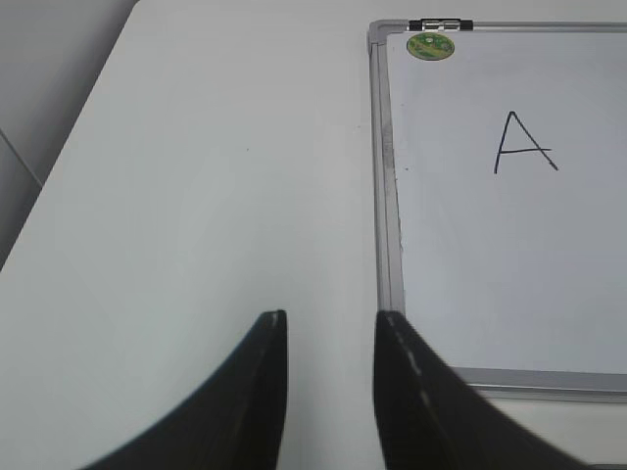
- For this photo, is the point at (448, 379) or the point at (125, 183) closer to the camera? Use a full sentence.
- In this photo, of the point at (448, 379) and the point at (125, 183), the one closer to the camera is the point at (448, 379).
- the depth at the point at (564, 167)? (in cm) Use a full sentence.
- In this image, the depth of the point at (564, 167) is roughly 44.4 cm.
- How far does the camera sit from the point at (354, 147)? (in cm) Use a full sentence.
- The depth of the point at (354, 147) is 47.4 cm.
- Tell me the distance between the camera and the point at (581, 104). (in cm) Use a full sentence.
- The z-distance from the camera to the point at (581, 104) is 49.6 cm.
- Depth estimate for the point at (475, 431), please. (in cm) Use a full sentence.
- The point at (475, 431) sits 7.0 cm from the camera.
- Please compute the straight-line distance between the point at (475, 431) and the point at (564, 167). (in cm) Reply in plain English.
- Straight-line distance, the point at (475, 431) to the point at (564, 167): 43.4 cm.
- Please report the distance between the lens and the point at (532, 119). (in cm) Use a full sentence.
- The point at (532, 119) lies at roughly 48.4 cm from the camera.
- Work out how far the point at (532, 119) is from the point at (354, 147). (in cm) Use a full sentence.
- In the real scene, the point at (532, 119) and the point at (354, 147) are separated by 18.1 cm, point to point.
